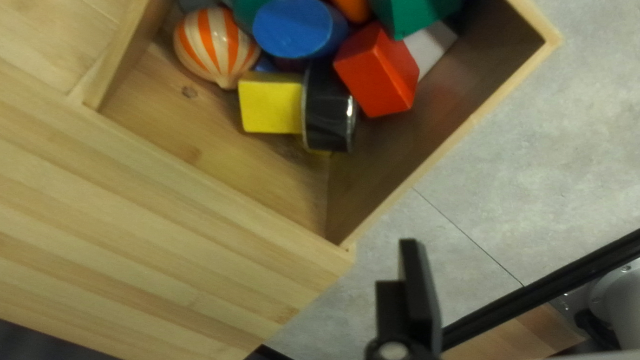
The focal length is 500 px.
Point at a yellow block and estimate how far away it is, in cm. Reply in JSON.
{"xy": [271, 102], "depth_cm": 31.0}
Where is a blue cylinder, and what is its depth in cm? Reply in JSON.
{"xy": [299, 27], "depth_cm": 26.8}
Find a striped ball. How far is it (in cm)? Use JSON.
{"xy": [216, 47], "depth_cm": 29.8}
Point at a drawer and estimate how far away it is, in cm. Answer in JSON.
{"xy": [438, 99], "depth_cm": 28.6}
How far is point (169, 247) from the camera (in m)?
0.293
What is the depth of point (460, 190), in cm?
47.3
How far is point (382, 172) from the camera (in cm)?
30.0
